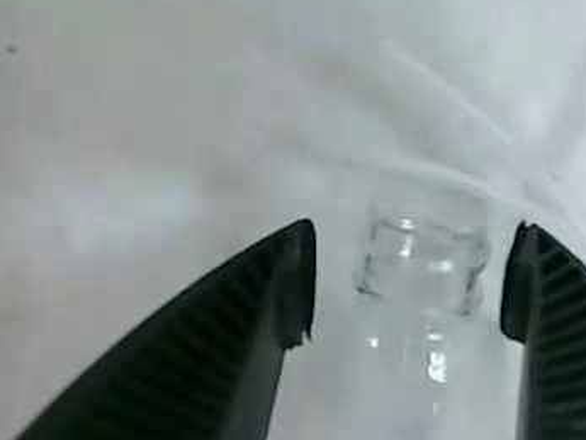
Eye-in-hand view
Which is nearer to us in this shot, the surface at (362, 240) or the surface at (160, 406)? The surface at (160, 406)
Taking depth into account, what's the distance between the surface at (216, 78) and the surface at (362, 240)? Round it. Spell it out. Four centimetres
How far away does the surface at (216, 78) sit from the point where this was shot? Round it. Spell it out. Fourteen centimetres
Please tell me the depth of the surface at (430, 75) as seen from the camera. Round it. Spell it out. Thirteen centimetres
quick q: the surface at (179, 63) under 20 centimetres from the cam? Yes
Could you estimate how far the surface at (182, 199) is from the camera? Round it. Spell it out. Fourteen centimetres
Range to the surface at (153, 68)? Round it. Spell it out. Fourteen centimetres
How far apart, point to point, are the surface at (160, 406) and the surface at (153, 68)? Round it. Spell it out. Six centimetres
